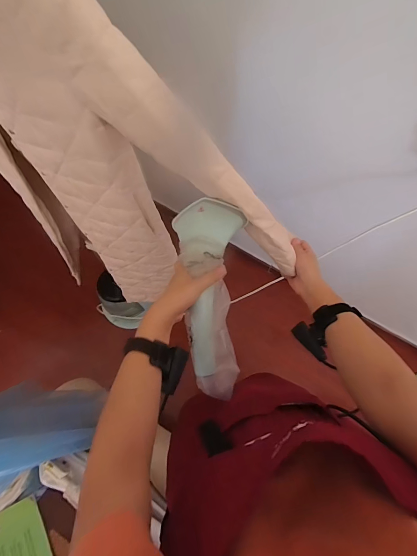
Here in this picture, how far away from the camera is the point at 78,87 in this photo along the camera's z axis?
0.368 m

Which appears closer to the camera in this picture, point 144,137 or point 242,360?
point 144,137

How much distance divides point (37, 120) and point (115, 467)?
491 millimetres

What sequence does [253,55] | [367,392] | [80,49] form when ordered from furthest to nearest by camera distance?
[253,55] → [367,392] → [80,49]

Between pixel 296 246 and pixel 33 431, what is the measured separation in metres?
0.628

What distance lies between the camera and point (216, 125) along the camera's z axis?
0.823 meters

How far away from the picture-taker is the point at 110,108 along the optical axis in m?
0.384

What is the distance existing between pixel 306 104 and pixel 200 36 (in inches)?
11.46

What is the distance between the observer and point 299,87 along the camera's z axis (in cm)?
70.3

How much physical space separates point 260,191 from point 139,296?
22.03 inches

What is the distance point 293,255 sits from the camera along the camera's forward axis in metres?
0.575

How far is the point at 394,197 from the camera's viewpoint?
707 millimetres

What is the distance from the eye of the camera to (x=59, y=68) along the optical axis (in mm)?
348

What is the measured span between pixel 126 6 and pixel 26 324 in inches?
47.56

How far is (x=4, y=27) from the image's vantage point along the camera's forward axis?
0.323m

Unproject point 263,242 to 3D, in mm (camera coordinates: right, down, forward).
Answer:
(100, -64, 555)

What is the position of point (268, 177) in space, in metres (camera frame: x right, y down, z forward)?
(0.164, -0.277, 0.847)

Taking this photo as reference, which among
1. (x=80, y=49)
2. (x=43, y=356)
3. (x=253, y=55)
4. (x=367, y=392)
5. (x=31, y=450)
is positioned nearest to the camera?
(x=80, y=49)

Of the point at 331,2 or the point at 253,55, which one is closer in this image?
the point at 331,2

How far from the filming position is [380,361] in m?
0.404

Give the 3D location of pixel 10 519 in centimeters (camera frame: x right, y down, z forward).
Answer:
(-49.4, 60.1, 76.7)

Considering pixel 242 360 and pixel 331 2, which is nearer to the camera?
pixel 331 2

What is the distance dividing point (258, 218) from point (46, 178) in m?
0.444
